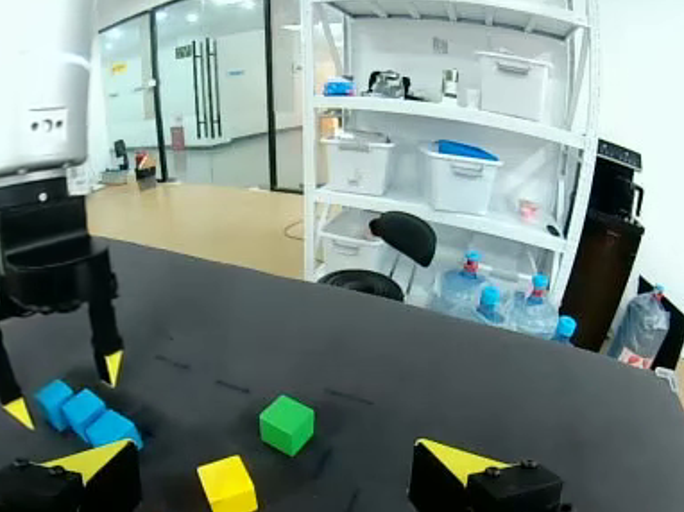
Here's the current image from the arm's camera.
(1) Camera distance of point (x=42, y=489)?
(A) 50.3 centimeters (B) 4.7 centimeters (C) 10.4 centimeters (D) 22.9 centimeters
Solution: (B) 4.7 centimeters
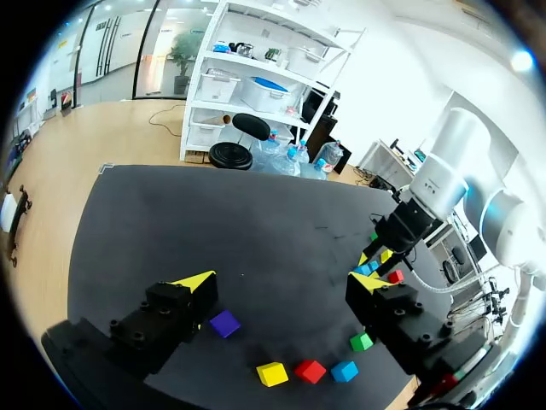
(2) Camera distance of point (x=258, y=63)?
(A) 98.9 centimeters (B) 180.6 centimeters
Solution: (A) 98.9 centimeters
